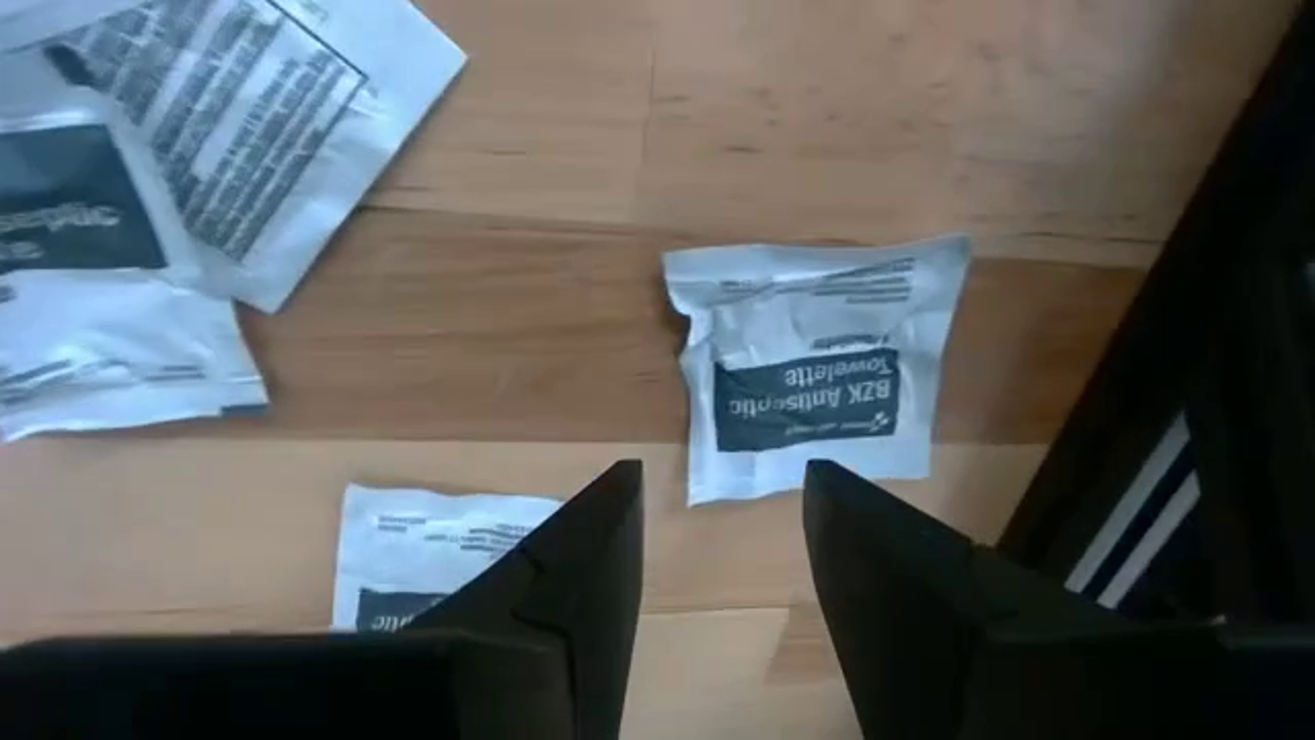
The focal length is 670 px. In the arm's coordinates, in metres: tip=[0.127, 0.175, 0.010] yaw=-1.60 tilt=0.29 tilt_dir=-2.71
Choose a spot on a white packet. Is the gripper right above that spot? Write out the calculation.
White packet: at (818, 319)
Where the gripper would land: (710, 408)
Gap right in the image ≈ 0.018 m
Gap up in the image ≈ 0.019 m
Image right, in the arm's axes = (cos(yaw), sin(yaw)) = (cos(-1.60), sin(-1.60)) = (-0.029, -1.000)
Image up, in the arm's axes = (-sin(yaw), cos(yaw)) = (1.000, -0.029)
Move = gap right × image right + gap up × image up = 0.018 × (-0.029, -1.000) + 0.019 × (1.000, -0.029) = (0.018, -0.019) m
Goal = tip + move = (0.127, 0.175) + (0.018, -0.019) = (0.145, 0.156) m
Length of the move = √(0.018² + (-0.019)²) = 0.026 m
Lined up (within 0.02 m)? 0.026 ≥ 0.02, so no
